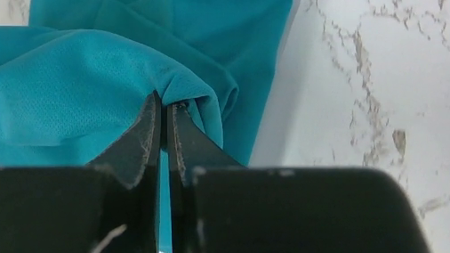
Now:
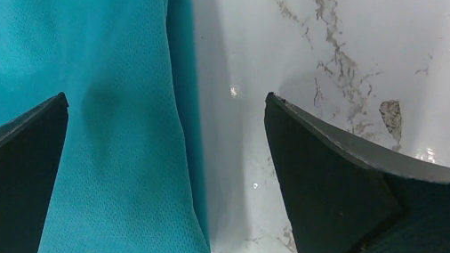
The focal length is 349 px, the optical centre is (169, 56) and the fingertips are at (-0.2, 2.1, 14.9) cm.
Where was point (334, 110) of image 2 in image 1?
[363, 133]
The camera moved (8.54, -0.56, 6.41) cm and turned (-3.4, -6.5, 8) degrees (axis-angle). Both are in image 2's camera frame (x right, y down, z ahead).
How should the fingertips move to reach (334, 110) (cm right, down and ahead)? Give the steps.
Same point in image 1: (363, 133)
Lens distortion: small
Without the rotation = (363, 133) rotated by (3.4, 6.5, -8) degrees = (425, 84)
Shift in x = 425 - 334 = 91 px
Pixels from centre = 425 - 169 = 256 px
Depth = (focal length · move right - pixels from centre · move ahead) / shift = (349 · 8.54 - 256 · 6.41) / 91 = (2980.46 - 1640.96) / 91 = 1339.5 / 91 = 14.7 cm
Right of the camera = (x - centre x) · depth / focal length = (334 - 169) · 14.7 / 349 = 6.9 cm
Down from the camera = (y - centre y) · depth / focal length = (110 - 56) · 14.7 / 349 = 2.3 cm
Offset = (right, down, depth) - fingertips = (6.9, 2.3, 14.7) - (-0.2, 2.1, 14.9) = (7.1, 0.2, -0.2) cm
If I closed now, would that point be between the fingertips? no
